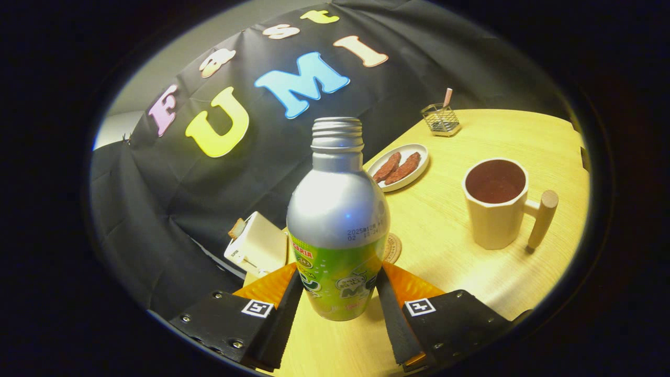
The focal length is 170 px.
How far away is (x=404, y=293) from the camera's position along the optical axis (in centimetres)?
8.4

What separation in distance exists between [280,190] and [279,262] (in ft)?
1.160

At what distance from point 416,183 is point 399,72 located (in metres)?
0.683

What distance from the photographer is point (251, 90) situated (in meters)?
0.497

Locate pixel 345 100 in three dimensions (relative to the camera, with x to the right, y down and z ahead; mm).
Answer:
(21, -435, 591)

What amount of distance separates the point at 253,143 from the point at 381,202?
0.641m

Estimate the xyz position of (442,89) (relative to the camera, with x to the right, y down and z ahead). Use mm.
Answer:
(560, -667, 632)

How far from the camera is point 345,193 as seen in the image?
0.270ft

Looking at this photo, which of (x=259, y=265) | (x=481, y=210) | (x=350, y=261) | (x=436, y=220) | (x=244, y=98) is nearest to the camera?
(x=350, y=261)

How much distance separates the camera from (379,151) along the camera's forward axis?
68.8 centimetres

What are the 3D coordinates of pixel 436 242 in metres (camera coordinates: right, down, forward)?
(0.144, 0.081, 0.220)

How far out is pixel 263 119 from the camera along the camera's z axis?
0.550m

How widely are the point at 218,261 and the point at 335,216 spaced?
37.41 inches

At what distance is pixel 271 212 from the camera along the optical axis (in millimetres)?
675

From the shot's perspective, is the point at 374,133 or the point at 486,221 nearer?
the point at 486,221

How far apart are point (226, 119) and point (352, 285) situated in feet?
2.482

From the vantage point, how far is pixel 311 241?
0.083 m

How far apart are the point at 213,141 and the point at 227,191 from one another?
25.0 cm

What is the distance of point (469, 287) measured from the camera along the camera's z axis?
0.128 m

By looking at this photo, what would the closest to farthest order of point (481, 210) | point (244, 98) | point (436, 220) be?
point (481, 210) < point (436, 220) < point (244, 98)

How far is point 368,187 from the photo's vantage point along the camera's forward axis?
8.9cm

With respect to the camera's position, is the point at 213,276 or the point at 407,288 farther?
the point at 213,276

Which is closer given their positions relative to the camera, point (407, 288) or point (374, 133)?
point (407, 288)
